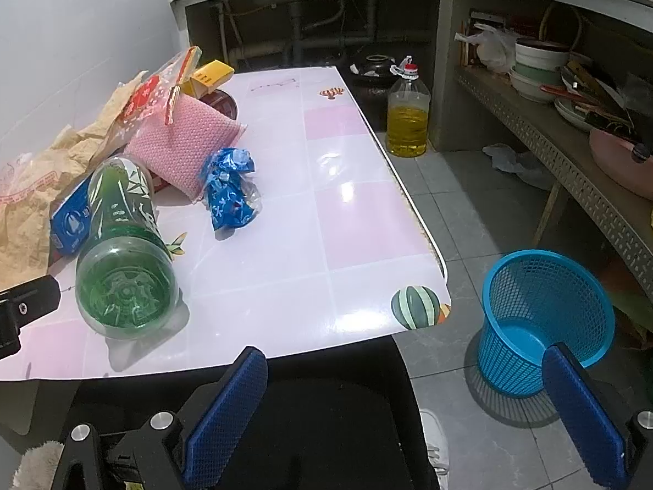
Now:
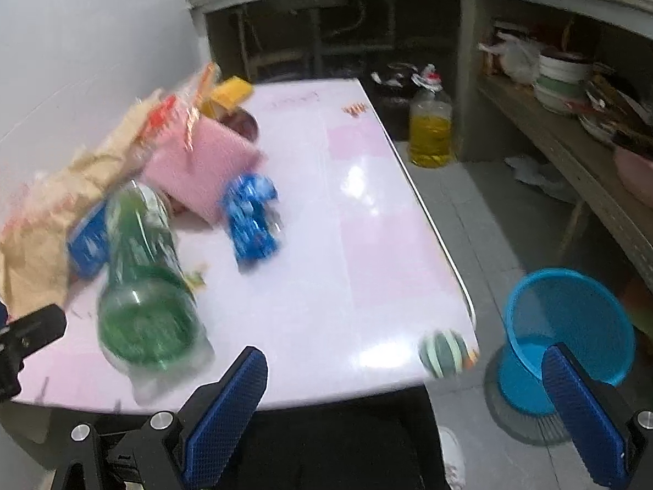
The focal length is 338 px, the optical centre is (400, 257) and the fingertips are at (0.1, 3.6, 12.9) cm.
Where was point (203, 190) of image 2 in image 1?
[183, 163]
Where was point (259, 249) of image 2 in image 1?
[235, 215]
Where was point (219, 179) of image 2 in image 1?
[199, 153]
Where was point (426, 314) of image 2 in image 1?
[399, 273]
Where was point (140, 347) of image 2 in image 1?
[118, 308]
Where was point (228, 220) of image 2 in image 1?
[207, 191]
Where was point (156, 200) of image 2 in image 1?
[137, 172]
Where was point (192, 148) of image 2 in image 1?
[173, 123]
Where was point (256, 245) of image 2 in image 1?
[233, 211]
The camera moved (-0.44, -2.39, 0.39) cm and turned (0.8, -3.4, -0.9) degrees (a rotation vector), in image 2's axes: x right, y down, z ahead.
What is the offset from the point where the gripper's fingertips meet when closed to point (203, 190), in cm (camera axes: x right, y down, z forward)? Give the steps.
In image 1: (183, 163)
Lens distortion: too large to triangulate
Estimated depth ≈ 26.3 cm
Right of the camera ≈ -17.7 cm
Down from the camera ≈ -6.1 cm
Offset = (right, down, depth) - fingertips = (-17.7, -6.1, 26.3) - (0.1, 3.6, 12.9) = (-17.8, -9.7, 13.4) cm
Is that point where the fingertips would close? no
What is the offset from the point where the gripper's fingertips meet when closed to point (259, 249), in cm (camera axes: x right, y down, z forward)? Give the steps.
In image 1: (235, 215)
Lens distortion: too large to triangulate
Estimated depth ≈ 24.6 cm
Right of the camera ≈ -11.0 cm
Down from the camera ≈ -0.7 cm
Offset = (right, down, depth) - fingertips = (-11.0, -0.7, 24.6) - (0.1, 3.6, 12.9) = (-11.1, -4.3, 11.7) cm
Is that point where the fingertips would close? no
